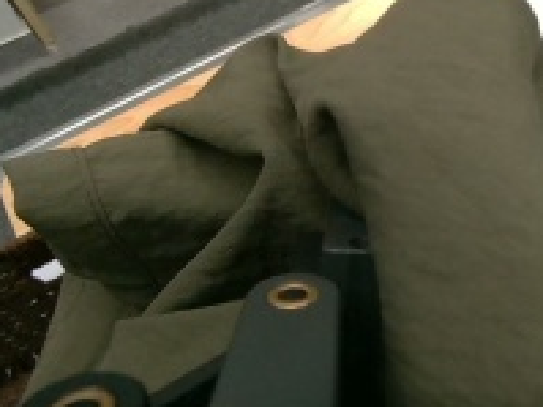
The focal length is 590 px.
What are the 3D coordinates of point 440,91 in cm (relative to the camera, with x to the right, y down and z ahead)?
(2.4, -1.6, 8.2)

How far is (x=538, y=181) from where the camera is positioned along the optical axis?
74mm

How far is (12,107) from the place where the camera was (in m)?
1.493

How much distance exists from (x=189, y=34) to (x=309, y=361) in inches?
60.87

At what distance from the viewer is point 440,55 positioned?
0.281 feet

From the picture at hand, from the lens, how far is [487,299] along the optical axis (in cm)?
6.9

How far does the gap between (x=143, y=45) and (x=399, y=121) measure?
60.64 inches

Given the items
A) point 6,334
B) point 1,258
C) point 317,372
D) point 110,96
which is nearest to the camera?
point 317,372

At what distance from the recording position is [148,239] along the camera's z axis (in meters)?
0.162

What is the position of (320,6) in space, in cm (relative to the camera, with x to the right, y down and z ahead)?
(12.8, -50.8, 150.7)

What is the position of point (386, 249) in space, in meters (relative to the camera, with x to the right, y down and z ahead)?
(0.015, 0.006, 0.077)

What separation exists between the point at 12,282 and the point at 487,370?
379 millimetres

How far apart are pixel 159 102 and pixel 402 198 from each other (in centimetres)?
55.3

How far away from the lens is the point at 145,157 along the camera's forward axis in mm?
160

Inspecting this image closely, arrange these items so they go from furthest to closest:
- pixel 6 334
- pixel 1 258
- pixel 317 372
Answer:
pixel 6 334 > pixel 1 258 > pixel 317 372

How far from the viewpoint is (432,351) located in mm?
71

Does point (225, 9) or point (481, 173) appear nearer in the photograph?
point (481, 173)

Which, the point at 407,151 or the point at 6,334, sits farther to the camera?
the point at 6,334

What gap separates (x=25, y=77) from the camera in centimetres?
152.6

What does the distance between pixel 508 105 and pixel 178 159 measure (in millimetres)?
97

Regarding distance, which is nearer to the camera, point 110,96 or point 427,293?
point 427,293

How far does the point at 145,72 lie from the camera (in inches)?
58.48
